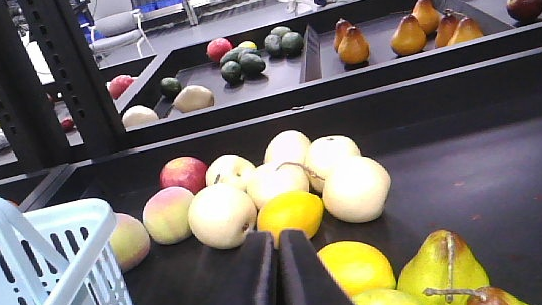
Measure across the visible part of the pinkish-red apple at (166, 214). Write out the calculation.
True size ≈ 7.8 cm
Edge pixels: (164, 244), (169, 187)
Size in pixels = √((169 - 164)² + (244 - 187)²) = 57 px
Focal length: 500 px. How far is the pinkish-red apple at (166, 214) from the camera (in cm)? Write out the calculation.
Depth = focal length · true size / size in pixels = 500 · 7.8 / 57 = 68.4 cm
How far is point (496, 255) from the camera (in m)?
0.50
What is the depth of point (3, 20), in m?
0.86
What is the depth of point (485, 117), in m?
0.77
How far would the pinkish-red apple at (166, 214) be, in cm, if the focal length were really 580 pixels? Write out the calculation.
Depth = focal length · true size / size in pixels = 580 · 7.8 / 57 = 79.4 cm
